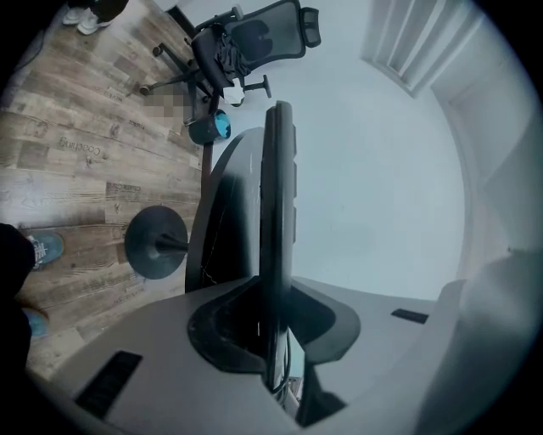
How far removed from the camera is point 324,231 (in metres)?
0.803

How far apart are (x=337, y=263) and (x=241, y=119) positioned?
4.343ft

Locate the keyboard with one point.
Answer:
[277,205]

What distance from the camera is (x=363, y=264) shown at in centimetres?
74.5

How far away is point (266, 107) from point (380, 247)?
135.5cm

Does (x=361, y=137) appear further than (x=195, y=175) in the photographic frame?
No

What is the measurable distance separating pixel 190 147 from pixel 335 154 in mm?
1078

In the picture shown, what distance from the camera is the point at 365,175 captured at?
72.5 centimetres

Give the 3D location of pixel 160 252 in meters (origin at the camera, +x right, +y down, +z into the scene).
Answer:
(-0.617, 0.215, 0.584)

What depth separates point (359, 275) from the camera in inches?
29.55

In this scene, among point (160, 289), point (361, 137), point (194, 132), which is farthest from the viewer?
point (194, 132)

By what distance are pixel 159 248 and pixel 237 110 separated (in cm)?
118.0

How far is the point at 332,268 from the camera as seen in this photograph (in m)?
0.794

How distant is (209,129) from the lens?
2.581 ft

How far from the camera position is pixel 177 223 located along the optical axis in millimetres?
744

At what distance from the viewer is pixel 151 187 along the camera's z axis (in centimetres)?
59.4

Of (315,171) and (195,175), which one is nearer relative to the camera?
(315,171)

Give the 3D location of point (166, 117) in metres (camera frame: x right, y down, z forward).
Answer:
(-0.710, -0.673, 0.611)
